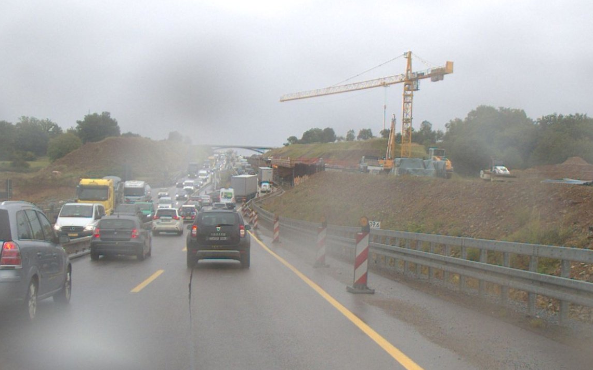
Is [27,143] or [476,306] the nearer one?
[27,143]

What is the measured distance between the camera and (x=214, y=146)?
2301 centimetres

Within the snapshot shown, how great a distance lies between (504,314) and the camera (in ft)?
46.2

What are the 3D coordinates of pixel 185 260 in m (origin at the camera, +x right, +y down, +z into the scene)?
(-3.02, 1.95, 22.70)

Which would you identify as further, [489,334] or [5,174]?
[489,334]

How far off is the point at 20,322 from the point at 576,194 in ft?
88.9

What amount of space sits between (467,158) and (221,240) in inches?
322

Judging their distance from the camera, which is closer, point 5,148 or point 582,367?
point 582,367

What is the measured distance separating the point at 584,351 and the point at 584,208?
71.7ft

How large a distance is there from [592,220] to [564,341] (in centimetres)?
1906

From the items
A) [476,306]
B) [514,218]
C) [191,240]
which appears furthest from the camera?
[514,218]

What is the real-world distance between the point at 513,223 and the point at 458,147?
18.9 m

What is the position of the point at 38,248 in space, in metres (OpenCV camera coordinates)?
(-3.21, 0.76, 10.27)

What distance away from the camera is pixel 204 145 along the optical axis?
22894 mm

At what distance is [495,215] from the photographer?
38.3m

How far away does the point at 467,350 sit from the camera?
9.92 metres

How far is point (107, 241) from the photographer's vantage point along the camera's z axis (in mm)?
25637

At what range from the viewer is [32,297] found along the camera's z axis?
34.6 ft

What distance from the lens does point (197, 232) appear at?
2297cm

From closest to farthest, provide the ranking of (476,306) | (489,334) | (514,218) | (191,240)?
(489,334), (476,306), (191,240), (514,218)

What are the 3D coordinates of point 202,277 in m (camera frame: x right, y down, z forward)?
(-2.56, 2.41, 22.71)

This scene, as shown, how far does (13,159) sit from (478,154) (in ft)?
32.3

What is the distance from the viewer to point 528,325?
12702 mm
